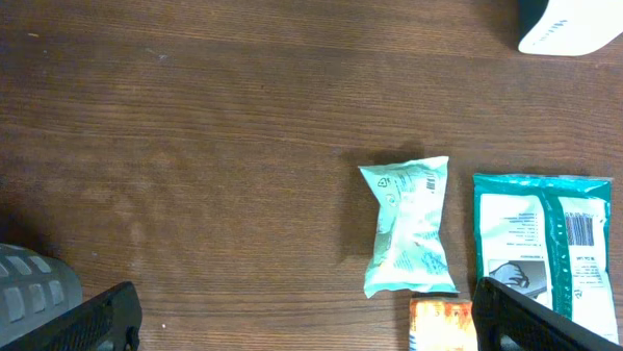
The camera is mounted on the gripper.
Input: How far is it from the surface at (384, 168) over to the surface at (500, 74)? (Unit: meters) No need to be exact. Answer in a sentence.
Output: The Euclidean distance from the surface at (384, 168) to the surface at (500, 74) measures 0.18 m.
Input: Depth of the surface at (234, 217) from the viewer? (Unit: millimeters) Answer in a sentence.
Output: From where the picture was taken, the surface at (234, 217) is about 319 mm away.
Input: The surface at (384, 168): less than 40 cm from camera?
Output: Yes.
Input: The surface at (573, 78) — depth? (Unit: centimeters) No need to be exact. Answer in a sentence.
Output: The distance from the camera to the surface at (573, 78) is 37 cm.
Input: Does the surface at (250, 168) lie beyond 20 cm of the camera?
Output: Yes.
